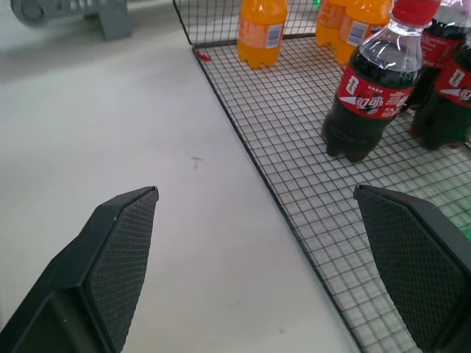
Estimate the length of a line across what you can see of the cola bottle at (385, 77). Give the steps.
Real size ≈ 6.0 cm
Edges: (349, 61), (412, 90)
Size in pixels = √((412 - 349)² + (90 - 61)²) = 69 px
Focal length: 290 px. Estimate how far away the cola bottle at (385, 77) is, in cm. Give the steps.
Depth = focal length · real size / size in pixels = 290 · 6.0 / 69 = 25.2 cm
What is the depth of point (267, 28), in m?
0.376
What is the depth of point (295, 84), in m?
0.408
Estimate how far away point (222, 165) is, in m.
0.299
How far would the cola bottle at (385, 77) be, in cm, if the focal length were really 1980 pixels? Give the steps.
Depth = focal length · real size / size in pixels = 1980 · 6.0 / 69 = 172.2 cm
